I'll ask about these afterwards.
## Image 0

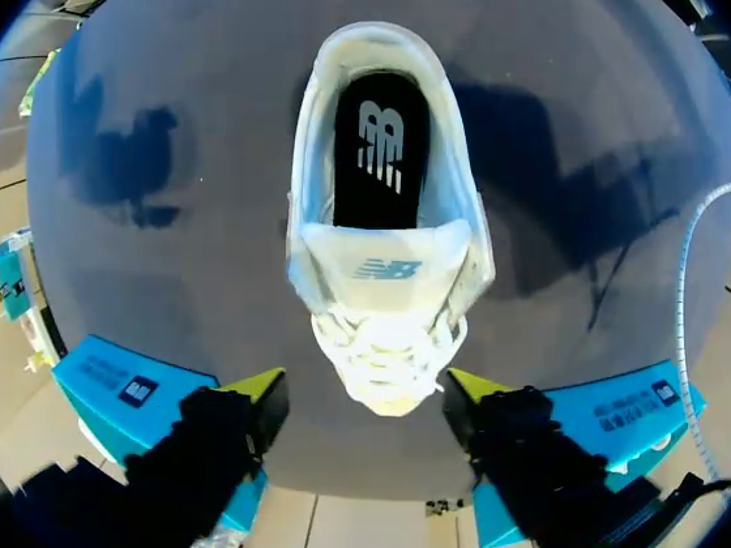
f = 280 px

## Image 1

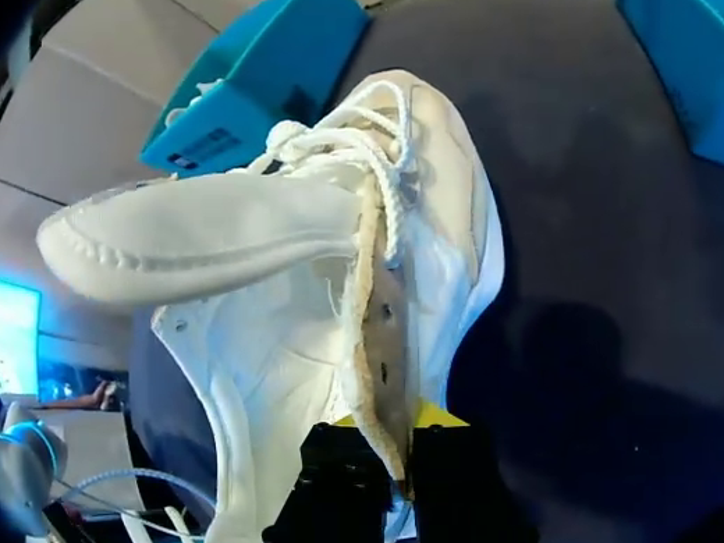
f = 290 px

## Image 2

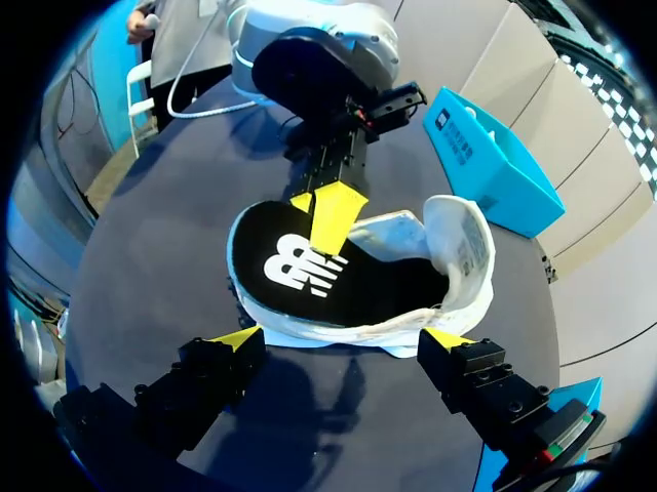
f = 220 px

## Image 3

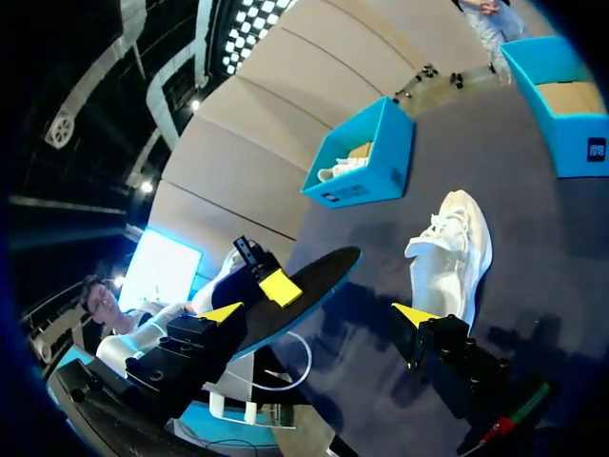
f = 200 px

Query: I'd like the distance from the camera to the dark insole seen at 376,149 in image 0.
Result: about 15.9 cm
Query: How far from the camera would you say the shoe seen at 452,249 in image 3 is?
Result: about 19.6 cm
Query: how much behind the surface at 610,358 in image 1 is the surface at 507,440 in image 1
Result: about 2.4 cm
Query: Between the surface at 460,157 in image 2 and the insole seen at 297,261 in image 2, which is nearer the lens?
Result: the insole seen at 297,261 in image 2
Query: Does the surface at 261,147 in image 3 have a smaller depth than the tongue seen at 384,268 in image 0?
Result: nope
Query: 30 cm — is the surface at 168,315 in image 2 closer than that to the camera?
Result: yep
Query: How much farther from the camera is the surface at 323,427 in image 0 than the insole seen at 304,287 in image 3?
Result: 15.0 cm
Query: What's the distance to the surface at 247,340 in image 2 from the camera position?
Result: about 8.8 cm
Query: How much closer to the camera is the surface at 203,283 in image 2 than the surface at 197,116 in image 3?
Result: 118.5 cm
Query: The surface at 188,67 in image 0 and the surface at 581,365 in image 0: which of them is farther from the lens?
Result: the surface at 581,365 in image 0
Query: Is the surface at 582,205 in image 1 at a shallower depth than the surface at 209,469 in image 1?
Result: yep
